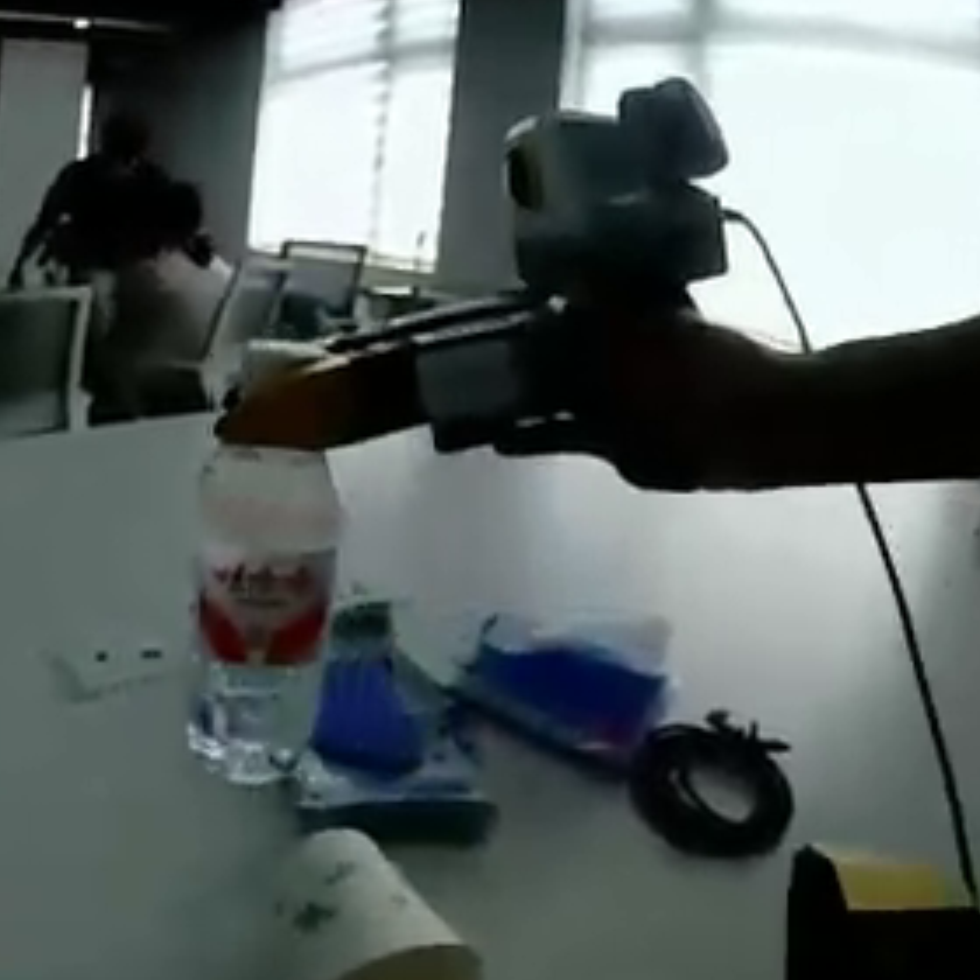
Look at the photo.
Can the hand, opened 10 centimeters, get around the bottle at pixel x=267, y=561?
yes
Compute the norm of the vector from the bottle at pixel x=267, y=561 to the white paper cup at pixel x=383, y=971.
~15.7 centimeters
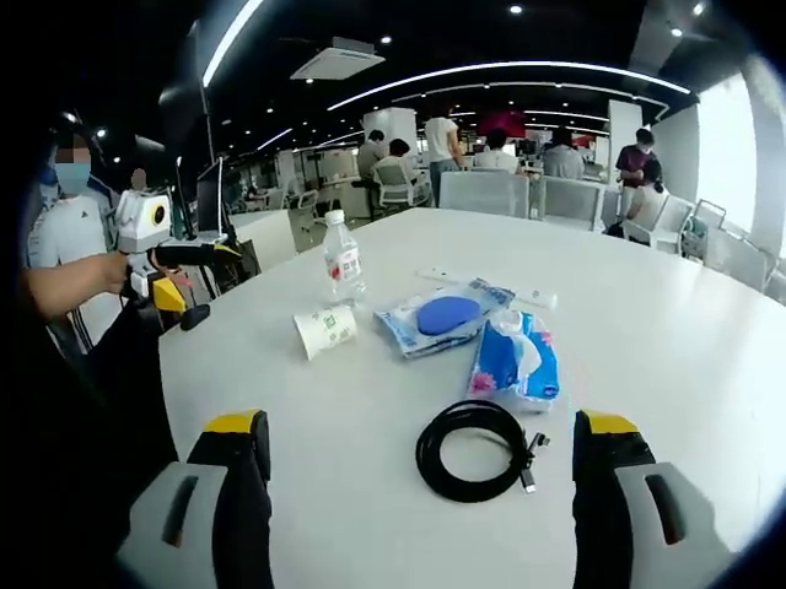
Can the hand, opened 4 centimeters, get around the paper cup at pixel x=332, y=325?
no
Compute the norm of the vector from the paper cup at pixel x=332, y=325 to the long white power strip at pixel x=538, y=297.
~36.6 centimeters
